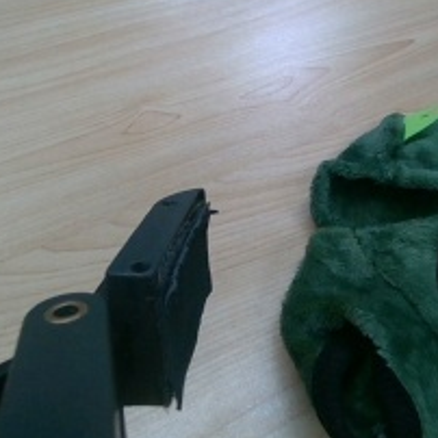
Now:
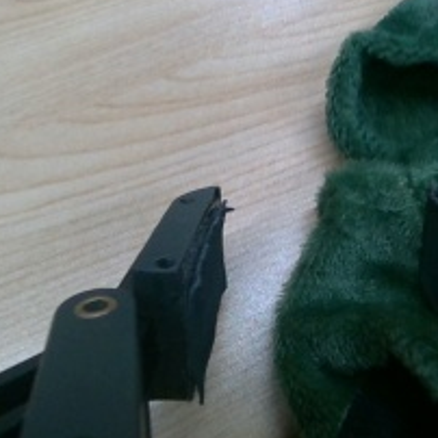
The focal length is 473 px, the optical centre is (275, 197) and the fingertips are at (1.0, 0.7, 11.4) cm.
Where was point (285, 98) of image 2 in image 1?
[287, 194]
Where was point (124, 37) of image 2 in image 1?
[189, 156]
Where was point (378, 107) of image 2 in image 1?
[343, 201]
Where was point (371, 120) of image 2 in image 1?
[338, 209]
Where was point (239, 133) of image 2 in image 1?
[259, 214]
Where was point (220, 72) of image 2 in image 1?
[247, 178]
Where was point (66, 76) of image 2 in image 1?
[154, 179]
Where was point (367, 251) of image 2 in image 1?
[331, 269]
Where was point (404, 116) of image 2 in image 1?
[359, 207]
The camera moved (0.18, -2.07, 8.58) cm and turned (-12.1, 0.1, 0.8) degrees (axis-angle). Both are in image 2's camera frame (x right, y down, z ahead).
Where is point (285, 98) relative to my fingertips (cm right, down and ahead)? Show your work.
In image 1: (287, 194)
Lens distortion: small
Corrected for the turn = (287, 194) rotated by (12.1, -0.1, -0.8) degrees = (286, 92)
Parallax in y = 92 − 98 = -6 px, too small to triangulate
Depth ≈ 14.2 cm
Right of the camera = (x − centre x) × depth ÷ focal length = (285 − 275) × 14.2 ÷ 473 = 0.3 cm
Down from the camera = (y − centre y) × depth ÷ focal length = (98 − 197) × 14.2 ÷ 473 = -3.0 cm
Offset = (right, down, depth) − fingertips = (0.3, -3.0, 14.2) − (1.0, 0.7, 11.4) = (-0.7, -3.7, 2.8) cm
Between the fingers? no
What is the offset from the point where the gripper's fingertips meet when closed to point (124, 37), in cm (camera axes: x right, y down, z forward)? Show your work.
In image 1: (189, 156)
Lens distortion: small
Corrected for the turn = (189, 156) rotated by (12.1, -0.1, -0.8) degrees = (183, 53)
Parallax in x = 183 − 124 = 59 px
Pixels from centre = 183 − 275 = -92 px
Depth = (focal length × move right − pixels from centre × move ahead) ÷ parallax = (473 × 0.18 − (-92) × 8.58) ÷ 59 = (85.14 − (-789.36)) ÷ 59 = 874.5 ÷ 59 = 14.8 cm
Right of the camera = (x − centre x) × depth ÷ focal length = (124 − 275) × 14.8 ÷ 473 = -4.7 cm
Down from the camera = (y − centre y) × depth ÷ focal length = (37 − 197) × 14.8 ÷ 473 = -5.0 cm
Offset = (right, down, depth) − fingertips = (-4.7, -5.0, 14.8) − (1.0, 0.7, 11.4) = (-5.7, -5.7, 3.4) cm
Between the fingers? no
